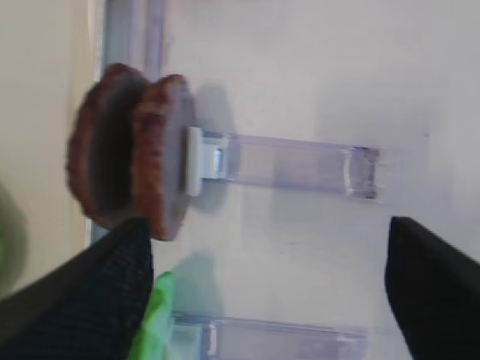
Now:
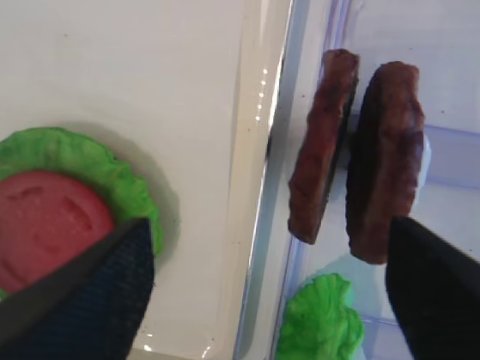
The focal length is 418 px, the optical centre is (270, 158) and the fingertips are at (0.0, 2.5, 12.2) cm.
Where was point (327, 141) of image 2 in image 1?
[87, 127]
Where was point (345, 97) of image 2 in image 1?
[107, 94]
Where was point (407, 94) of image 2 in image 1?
[159, 90]
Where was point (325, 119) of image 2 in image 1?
[87, 112]
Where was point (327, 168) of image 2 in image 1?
[88, 149]
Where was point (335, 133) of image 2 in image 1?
[95, 121]
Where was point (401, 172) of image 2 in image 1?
[145, 146]
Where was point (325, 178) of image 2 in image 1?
[86, 156]
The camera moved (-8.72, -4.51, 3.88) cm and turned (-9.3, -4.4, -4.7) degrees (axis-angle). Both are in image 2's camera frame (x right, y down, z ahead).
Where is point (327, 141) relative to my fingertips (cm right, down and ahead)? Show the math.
In image 1: (87, 127)
Lens distortion: small
Without the rotation = (87, 127) rotated by (9.3, 4.4, 4.7) degrees = (125, 46)
Shift in x = 125 - 327 = -202 px
Pixels from centre = 125 - 270 = -145 px
Depth = (focal length × move right - pixels from centre × move ahead) / shift = (418 × (-8.72) - (-145) × 3.88) / (-202) = (-3644.96 - (-562.6)) / (-202) = -3082.36 / (-202) = 15.3 cm
Right of the camera = (x - centre x) × depth / focal length = (327 - 270) × 15.3 / 418 = 2.1 cm
Down from the camera = (y - centre y) × depth / focal length = (141 - 158) × 15.3 / 418 = -0.6 cm
From the fingertips = (right, down, depth) - fingertips = (2.1, -0.6, 15.3) - (0.0, 2.5, 12.2) = (2.1, -3.1, 3.1) cm
Would closing now pinch that exact spot? no
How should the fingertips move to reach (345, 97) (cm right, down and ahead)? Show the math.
In image 1: (107, 94)
Lens distortion: small
Without the rotation = (107, 94) rotated by (9.3, 4.4, 4.7) degrees = (146, 13)
Shift in x = 146 - 345 = -199 px
Pixels from centre = 146 - 270 = -124 px
Depth = (focal length × move right - pixels from centre × move ahead) / shift = (418 × (-8.72) - (-124) × 3.88) / (-199) = (-3644.96 - (-481.12)) / (-199) = -3163.84 / (-199) = 15.9 cm
Right of the camera = (x - centre x) × depth / focal length = (345 - 270) × 15.9 / 418 = 2.9 cm
Down from the camera = (y - centre y) × depth / focal length = (97 - 158) × 15.9 / 418 = -2.3 cm
From the fingertips = (right, down, depth) - fingertips = (2.9, -2.3, 15.9) - (0.0, 2.5, 12.2) = (2.9, -4.8, 3.7) cm
Would closing now pinch that exact spot? no
